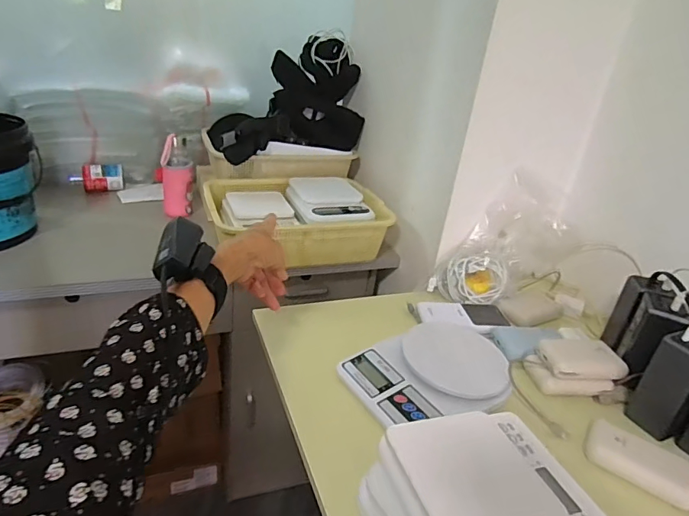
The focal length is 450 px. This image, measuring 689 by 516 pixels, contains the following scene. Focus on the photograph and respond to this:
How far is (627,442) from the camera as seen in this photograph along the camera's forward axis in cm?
55.7

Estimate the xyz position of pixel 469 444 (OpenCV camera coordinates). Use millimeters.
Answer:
(117, 177, 456)

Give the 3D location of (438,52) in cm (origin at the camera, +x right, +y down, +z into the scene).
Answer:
(16.5, -36.5, 80.5)

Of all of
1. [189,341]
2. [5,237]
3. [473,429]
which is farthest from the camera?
[5,237]

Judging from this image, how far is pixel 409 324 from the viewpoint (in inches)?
29.90

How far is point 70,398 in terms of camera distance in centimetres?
27.0

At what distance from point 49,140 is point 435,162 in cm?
91.4

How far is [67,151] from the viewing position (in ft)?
3.508

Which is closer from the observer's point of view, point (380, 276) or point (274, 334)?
point (274, 334)

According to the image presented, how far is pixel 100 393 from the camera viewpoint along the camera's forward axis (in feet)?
0.890

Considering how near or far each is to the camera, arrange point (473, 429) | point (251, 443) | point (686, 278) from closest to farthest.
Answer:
1. point (473, 429)
2. point (686, 278)
3. point (251, 443)

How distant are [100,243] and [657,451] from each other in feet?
3.376

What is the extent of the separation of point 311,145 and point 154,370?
2.612 feet

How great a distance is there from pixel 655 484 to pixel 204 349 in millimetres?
494

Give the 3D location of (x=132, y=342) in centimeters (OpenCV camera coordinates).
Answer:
(-15.2, 6.0, 31.6)

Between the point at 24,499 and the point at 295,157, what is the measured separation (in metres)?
0.878

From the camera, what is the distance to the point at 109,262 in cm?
100.1

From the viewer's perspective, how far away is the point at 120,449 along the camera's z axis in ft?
0.843

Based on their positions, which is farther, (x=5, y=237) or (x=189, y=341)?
(x=5, y=237)

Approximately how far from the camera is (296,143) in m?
1.008

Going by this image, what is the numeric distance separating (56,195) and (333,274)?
719 mm

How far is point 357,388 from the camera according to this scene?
0.593 metres
